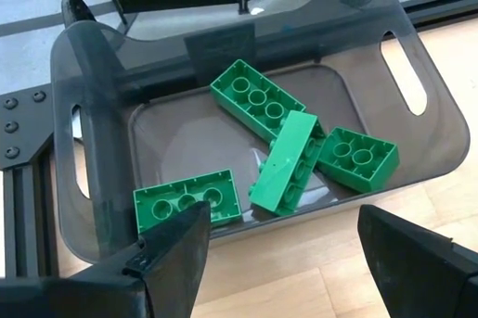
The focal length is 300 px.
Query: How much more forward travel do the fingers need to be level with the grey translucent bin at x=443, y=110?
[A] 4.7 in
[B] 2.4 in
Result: [B] 2.4 in
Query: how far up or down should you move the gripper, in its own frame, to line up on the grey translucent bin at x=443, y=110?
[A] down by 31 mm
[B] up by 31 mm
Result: [B] up by 31 mm
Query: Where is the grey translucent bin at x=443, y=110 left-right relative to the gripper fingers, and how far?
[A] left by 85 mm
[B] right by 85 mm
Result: [B] right by 85 mm
